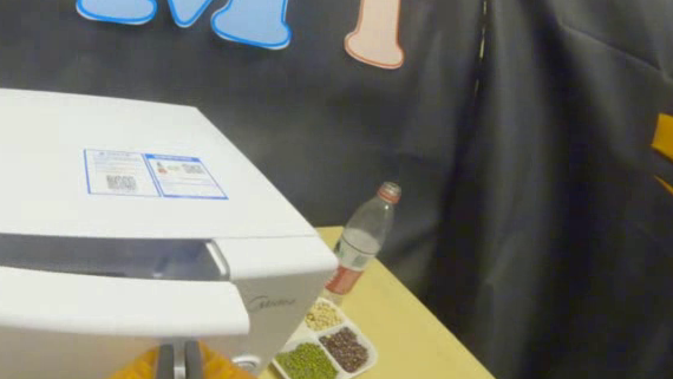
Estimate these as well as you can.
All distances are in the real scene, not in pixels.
Pixel 248,24 and pixel 449,208: distance? Reply in plain English.
The distance of pixel 248,24 from pixel 449,208 is about 0.728 meters.
Pixel 70,164 and pixel 490,110: distance? Reply in plain English.
The distance of pixel 70,164 from pixel 490,110 is about 0.925 meters.
Pixel 40,370 and pixel 455,6: distance? Reply in plain English.
The distance of pixel 40,370 from pixel 455,6 is about 1.063 meters.
Of pixel 70,164 and pixel 455,6, is the latter farther from the camera? Answer yes or no.
yes
